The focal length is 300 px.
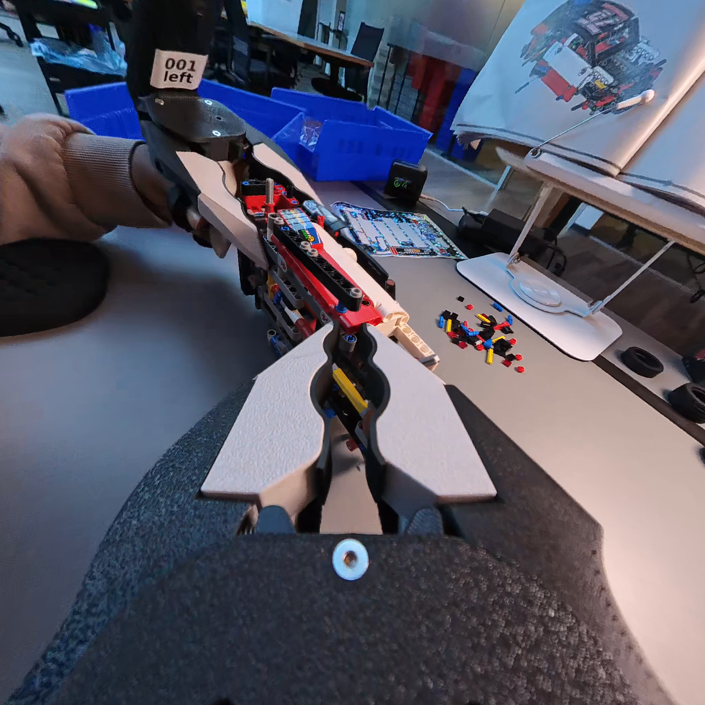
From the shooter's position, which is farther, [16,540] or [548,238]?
[548,238]

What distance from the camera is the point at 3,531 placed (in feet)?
0.504

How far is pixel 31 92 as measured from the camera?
234.9cm

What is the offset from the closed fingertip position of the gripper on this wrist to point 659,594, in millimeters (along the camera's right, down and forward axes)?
(210, 180, 50)

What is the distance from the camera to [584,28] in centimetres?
31.5

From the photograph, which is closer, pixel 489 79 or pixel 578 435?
pixel 578 435

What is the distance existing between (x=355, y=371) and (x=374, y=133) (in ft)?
1.984

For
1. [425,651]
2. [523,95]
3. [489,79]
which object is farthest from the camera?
[489,79]

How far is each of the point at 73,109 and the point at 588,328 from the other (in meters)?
0.691

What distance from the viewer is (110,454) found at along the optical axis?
18.9 cm

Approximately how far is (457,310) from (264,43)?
3810 mm

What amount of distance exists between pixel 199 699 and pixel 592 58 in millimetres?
521

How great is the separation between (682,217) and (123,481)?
1.655 feet

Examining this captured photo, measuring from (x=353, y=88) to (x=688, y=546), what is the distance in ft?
14.109

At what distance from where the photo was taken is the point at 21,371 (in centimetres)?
21.1

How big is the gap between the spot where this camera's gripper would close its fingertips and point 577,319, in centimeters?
43.2

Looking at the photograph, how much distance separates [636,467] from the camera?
27.3cm

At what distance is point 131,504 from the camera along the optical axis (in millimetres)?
61

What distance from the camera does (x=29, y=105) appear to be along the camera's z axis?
2.184 m

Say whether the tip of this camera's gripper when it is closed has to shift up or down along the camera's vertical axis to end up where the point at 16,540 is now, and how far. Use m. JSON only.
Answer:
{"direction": "down", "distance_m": 0.112}

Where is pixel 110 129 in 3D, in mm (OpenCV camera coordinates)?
(-307, -283, 375)

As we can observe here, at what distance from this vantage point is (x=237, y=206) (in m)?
0.207

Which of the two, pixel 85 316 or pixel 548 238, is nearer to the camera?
pixel 85 316

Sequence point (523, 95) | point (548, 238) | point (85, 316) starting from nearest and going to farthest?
point (85, 316) < point (523, 95) < point (548, 238)

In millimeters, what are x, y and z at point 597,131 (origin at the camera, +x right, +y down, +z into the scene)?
(254, -229, 306)

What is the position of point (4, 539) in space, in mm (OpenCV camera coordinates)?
(-179, 96, 152)

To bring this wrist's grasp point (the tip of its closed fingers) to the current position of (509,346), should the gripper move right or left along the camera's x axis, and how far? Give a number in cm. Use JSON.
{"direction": "right", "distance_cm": 18.1}
